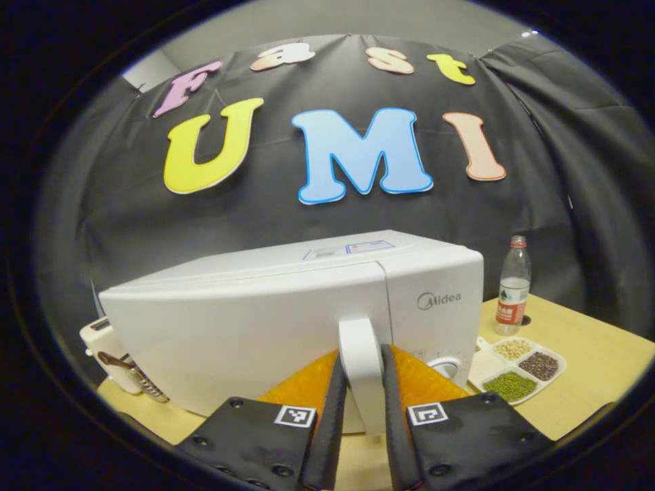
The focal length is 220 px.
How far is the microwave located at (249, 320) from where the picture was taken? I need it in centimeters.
about 14.9 centimeters
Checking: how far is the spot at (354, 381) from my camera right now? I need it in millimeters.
about 101 millimeters
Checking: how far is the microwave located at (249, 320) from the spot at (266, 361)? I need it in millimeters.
about 42 millimeters
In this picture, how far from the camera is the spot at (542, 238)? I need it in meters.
about 0.517 meters
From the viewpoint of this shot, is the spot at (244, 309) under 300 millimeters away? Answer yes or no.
yes
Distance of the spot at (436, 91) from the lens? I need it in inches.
about 21.1 inches
